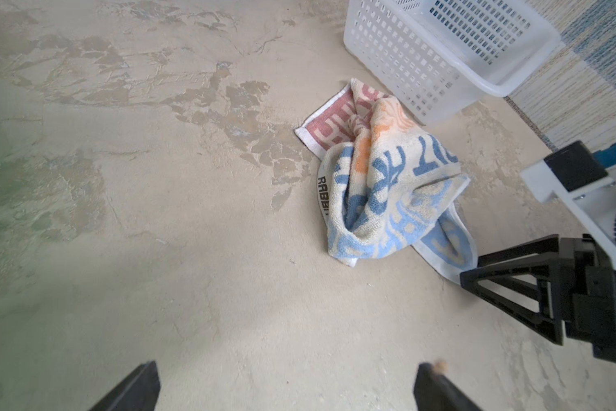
Which side, left or right, should the arm veer to deliberately nudge the white basket near (421, 31)?
right
Would lifting the white basket near (421, 31) straight up in the picture leave it on the left side of the image?
no
